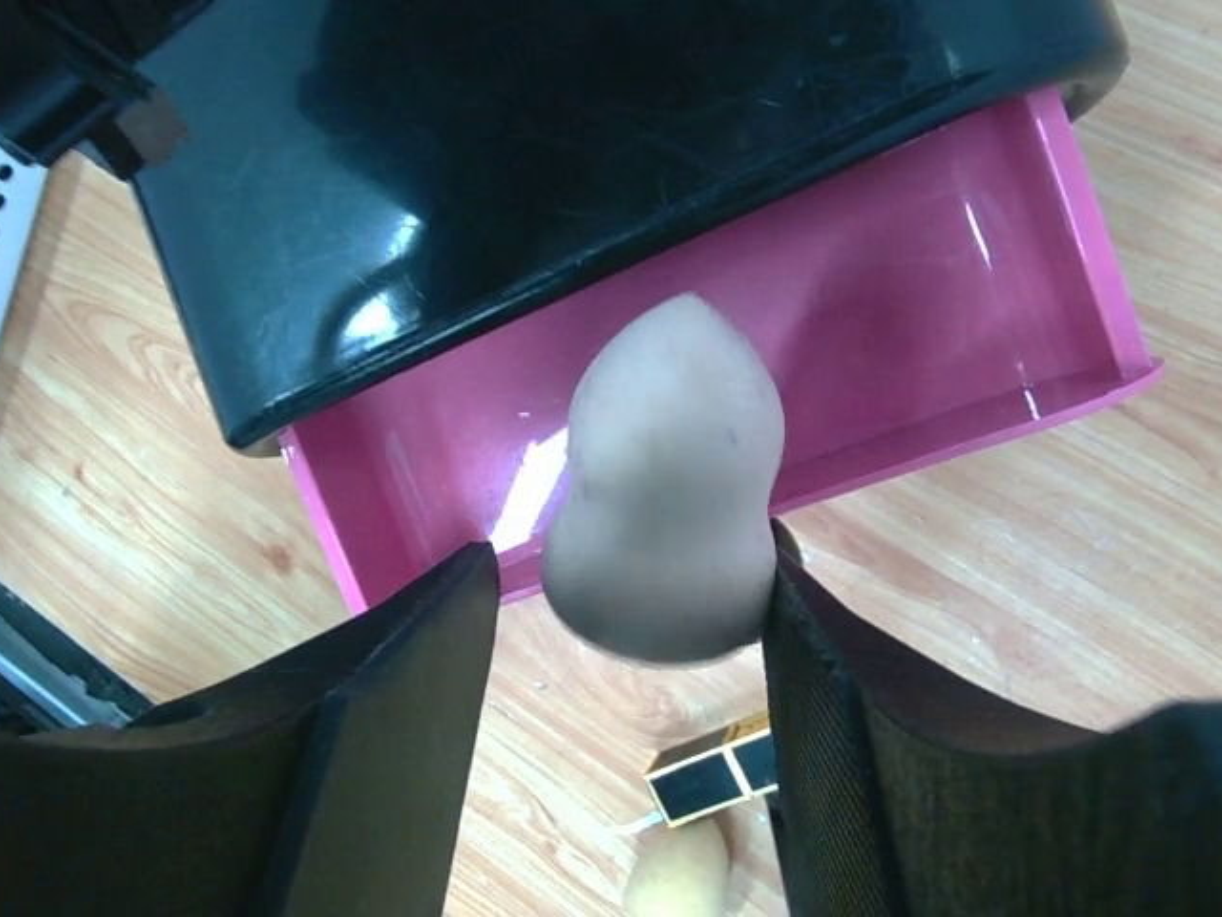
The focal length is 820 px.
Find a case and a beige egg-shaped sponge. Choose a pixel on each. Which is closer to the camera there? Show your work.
Case: at (715, 774), depth ≈ 31.8 cm
Beige egg-shaped sponge: at (661, 488), depth ≈ 12.3 cm
Compare the depths: 12.3 < 31.8
Closer to the camera: beige egg-shaped sponge
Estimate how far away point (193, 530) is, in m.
0.409
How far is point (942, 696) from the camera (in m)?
0.080
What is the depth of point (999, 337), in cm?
17.6
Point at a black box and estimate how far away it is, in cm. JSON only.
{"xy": [615, 134], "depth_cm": 13.6}
